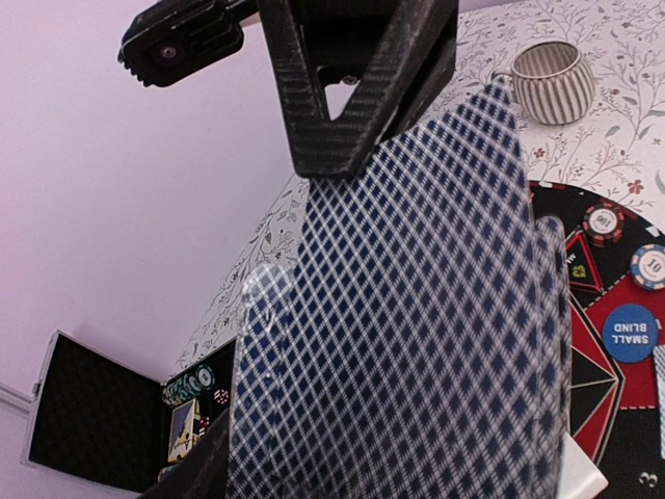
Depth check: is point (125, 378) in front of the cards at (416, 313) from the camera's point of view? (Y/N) N
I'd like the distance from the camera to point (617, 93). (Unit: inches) 12 inches
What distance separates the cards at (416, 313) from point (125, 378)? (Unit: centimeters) 56 centimeters
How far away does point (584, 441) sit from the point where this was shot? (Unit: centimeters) 19 centimeters
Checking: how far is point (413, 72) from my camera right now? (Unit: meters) 0.09 meters
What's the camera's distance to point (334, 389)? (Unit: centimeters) 7 centimeters
